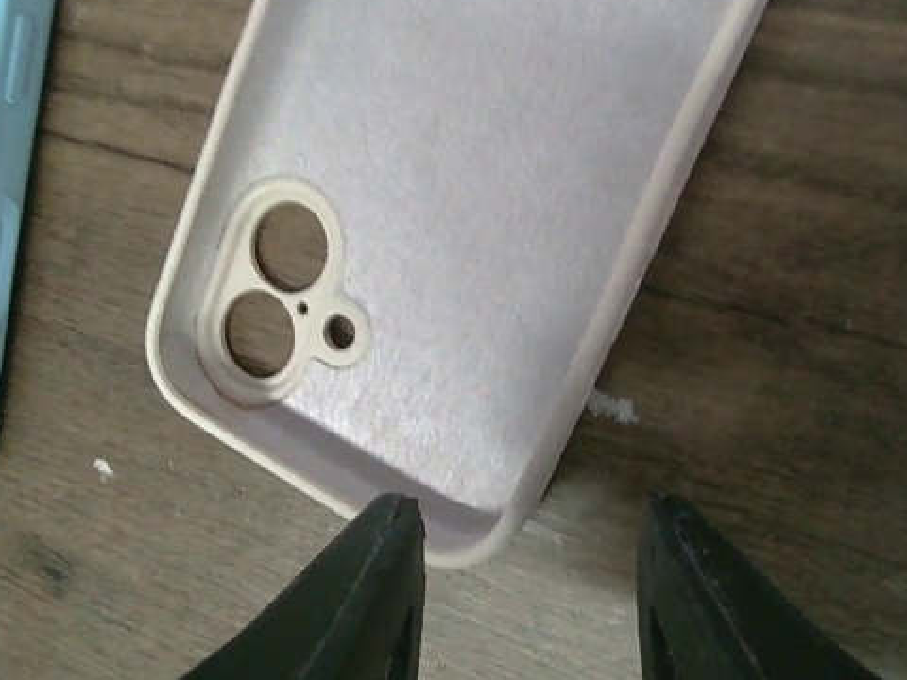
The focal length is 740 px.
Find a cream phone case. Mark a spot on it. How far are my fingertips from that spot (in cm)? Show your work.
Where the fingertips would meet: at (529, 540), depth ≈ 9.5 cm
Cream phone case: at (507, 10), depth ≈ 11.9 cm
Forward = object depth - fingertip depth = 11.9 - 9.5 = 2.4 cm
Right of the fingertips ≈ -0.3 cm
Down from the fingertips ≈ -7.7 cm
Total distance = √(forward² + right² + down²) = √(2.4² + (-0.3)² + (-7.7)²) = 8.1 cm
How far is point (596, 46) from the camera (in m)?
0.12
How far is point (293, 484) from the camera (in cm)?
12.5
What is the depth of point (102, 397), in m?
0.15
